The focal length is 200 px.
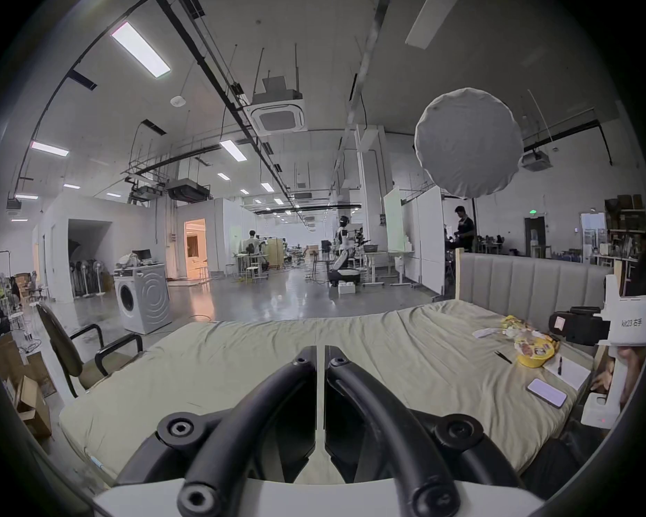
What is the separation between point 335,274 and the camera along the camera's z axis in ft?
14.043

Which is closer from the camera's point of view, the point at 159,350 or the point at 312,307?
the point at 159,350

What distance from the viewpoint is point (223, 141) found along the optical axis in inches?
137.96

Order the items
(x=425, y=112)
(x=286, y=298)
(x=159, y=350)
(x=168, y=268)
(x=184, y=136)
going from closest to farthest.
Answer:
(x=159, y=350)
(x=425, y=112)
(x=286, y=298)
(x=184, y=136)
(x=168, y=268)

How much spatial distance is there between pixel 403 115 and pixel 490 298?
21.440 ft

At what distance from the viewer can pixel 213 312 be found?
2934mm

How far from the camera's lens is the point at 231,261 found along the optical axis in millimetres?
6829

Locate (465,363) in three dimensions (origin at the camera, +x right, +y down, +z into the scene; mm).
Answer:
(537, 390, 549)

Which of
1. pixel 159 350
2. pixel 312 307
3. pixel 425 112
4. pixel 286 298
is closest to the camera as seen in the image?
pixel 159 350

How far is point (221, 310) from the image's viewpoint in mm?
3027

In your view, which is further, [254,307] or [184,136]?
[184,136]

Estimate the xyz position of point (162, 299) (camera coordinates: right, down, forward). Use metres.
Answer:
(-2.134, 0.545, 2.025)

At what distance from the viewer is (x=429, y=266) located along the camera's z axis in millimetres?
3191

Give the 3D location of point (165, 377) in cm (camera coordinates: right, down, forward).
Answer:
(-60.7, 45.8, 50.7)

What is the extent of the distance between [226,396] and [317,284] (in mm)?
4392

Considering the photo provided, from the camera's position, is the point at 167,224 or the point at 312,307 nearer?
the point at 312,307

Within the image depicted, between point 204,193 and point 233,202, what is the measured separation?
1256mm

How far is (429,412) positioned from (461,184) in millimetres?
1467

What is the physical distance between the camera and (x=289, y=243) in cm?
744.9

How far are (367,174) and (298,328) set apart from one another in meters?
6.172

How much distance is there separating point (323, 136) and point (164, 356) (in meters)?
7.637

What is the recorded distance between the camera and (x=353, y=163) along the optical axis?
7.060m

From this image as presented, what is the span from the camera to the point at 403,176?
22.308ft
